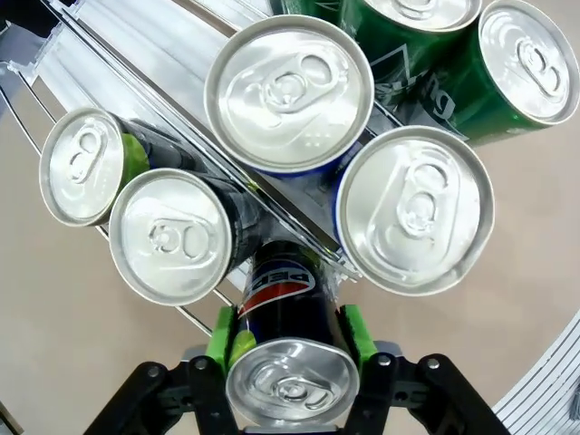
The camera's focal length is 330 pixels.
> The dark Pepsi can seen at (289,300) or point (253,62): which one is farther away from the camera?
dark Pepsi can seen at (289,300)
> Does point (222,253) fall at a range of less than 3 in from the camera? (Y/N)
N
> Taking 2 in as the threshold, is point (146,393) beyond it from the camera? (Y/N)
Y
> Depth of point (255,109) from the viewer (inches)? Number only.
3.7
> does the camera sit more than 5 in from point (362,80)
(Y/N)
N
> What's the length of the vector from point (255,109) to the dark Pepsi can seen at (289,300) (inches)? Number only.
2.9
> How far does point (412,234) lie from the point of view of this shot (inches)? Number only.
3.6
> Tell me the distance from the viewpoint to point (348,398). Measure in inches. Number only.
4.2
